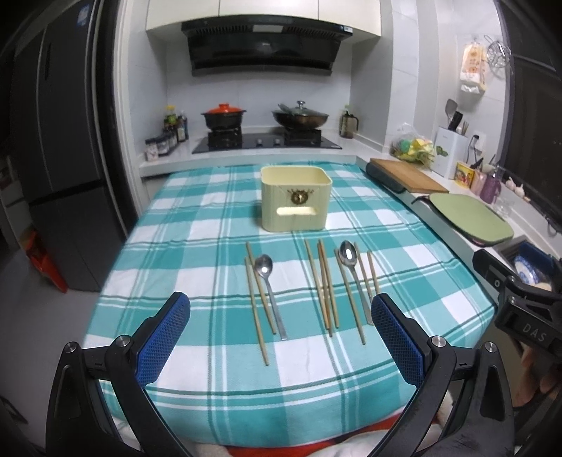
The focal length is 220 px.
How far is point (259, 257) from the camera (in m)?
0.415
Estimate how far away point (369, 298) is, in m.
0.361
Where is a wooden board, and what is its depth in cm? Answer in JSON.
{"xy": [416, 181], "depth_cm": 66.0}
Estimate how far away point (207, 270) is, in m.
0.411
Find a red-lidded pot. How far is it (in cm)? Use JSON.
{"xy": [225, 116], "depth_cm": 96.7}
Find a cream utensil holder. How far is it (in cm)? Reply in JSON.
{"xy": [295, 192], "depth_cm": 46.6}
